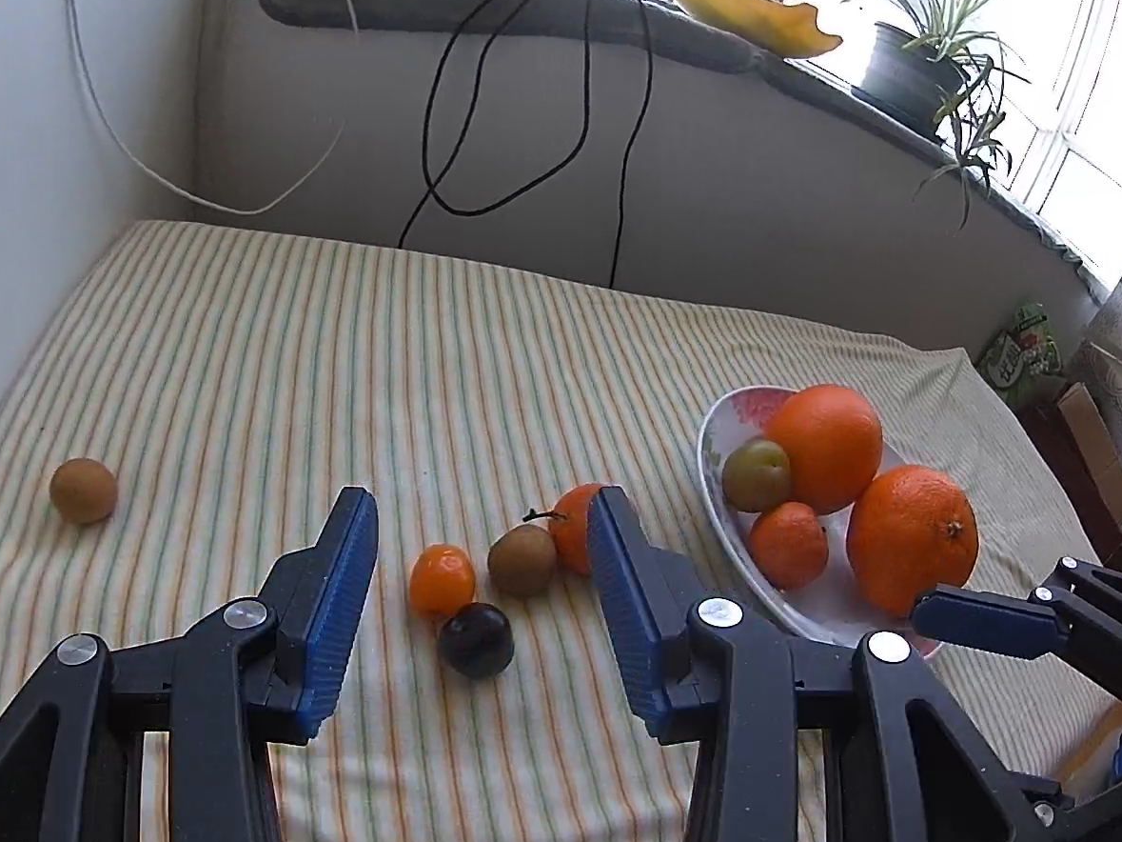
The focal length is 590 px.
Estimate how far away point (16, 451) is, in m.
0.191
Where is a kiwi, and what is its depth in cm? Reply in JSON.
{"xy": [522, 559], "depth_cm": 20.8}
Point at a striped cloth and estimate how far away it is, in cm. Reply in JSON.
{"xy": [243, 374], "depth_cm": 26.3}
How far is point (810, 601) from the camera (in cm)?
22.4
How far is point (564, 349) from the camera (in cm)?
33.8
